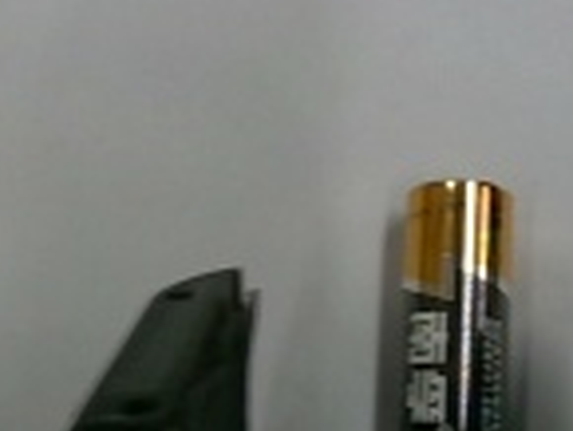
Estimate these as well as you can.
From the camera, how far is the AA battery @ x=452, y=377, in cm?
10.3
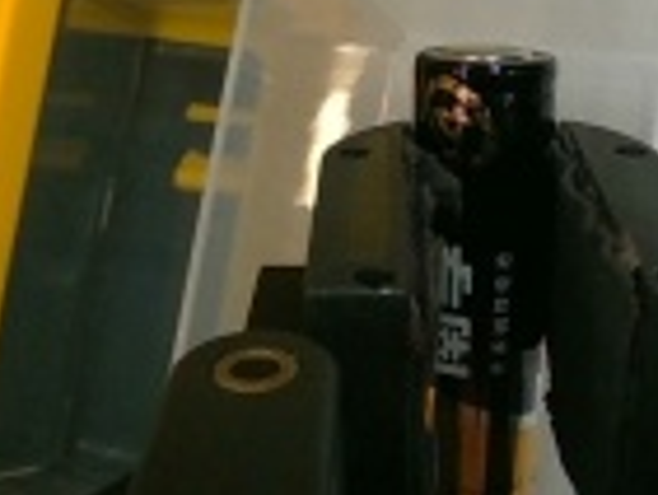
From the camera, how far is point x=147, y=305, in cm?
25.3
